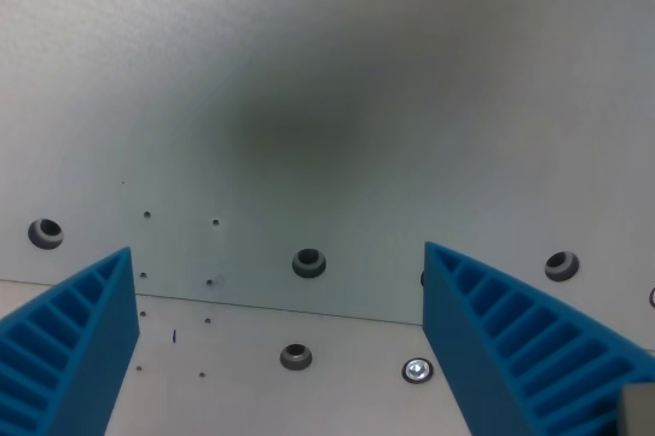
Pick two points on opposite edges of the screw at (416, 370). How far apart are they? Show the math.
Physical span ≈ 1.4 cm
Opposite edges: (403, 370), (433, 370)
Span in the image = 433 - 403 = 30 px
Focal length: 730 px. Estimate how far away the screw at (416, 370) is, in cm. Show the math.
Depth = focal length · physical span / span in the image = 730 · 1.4 / 30 = 34.1 cm
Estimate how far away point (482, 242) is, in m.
0.306
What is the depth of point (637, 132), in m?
0.285
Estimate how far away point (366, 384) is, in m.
0.337
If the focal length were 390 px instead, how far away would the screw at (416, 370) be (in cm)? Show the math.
Depth = focal length · physical span / span in the image = 390 · 1.4 / 30 = 18.2 cm
